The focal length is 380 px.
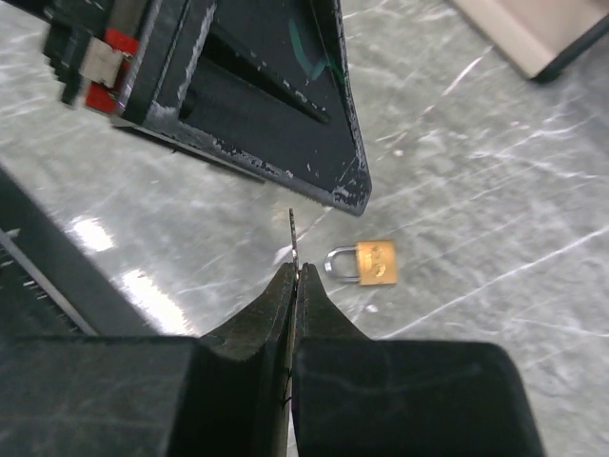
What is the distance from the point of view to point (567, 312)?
1.060 feet

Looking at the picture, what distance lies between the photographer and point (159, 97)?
7.6 centimetres

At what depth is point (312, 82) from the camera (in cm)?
11.0

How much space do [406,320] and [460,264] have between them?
6.9 centimetres

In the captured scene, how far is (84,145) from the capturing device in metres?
0.325

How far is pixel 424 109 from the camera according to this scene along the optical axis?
1.165ft

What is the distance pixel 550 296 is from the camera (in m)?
0.325

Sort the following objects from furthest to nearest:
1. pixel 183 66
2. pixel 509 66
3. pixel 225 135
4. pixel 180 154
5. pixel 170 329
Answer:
pixel 509 66
pixel 180 154
pixel 170 329
pixel 225 135
pixel 183 66

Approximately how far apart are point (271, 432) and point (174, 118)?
66mm

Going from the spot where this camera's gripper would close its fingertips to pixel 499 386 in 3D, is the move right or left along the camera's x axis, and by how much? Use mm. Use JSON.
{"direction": "right", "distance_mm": 21}

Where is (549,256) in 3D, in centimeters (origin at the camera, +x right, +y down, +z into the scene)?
(21.4, 2.7, 33.3)

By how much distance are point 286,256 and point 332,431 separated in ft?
0.948

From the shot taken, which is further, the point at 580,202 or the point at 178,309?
the point at 580,202

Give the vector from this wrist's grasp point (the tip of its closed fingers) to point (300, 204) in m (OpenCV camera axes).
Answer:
(-0.004, -0.038, 0.178)

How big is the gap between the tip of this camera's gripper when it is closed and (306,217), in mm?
178

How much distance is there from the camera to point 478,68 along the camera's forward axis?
0.369m

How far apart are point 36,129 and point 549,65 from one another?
470 millimetres

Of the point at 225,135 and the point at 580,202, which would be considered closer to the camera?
the point at 225,135

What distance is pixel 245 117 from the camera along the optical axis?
101mm

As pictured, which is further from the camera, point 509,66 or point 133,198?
point 509,66

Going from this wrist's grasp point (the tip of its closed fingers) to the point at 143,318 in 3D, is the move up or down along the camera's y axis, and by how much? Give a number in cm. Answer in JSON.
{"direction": "down", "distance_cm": 5.6}

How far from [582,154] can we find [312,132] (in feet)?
1.175

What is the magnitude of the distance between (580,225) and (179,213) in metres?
0.362

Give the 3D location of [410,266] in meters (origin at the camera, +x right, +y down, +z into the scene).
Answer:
(0.086, 0.034, 0.322)

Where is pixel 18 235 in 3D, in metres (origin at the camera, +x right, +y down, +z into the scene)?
(-0.244, 0.008, 0.309)

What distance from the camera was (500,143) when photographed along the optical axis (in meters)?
0.353

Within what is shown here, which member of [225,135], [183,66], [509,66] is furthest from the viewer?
[509,66]
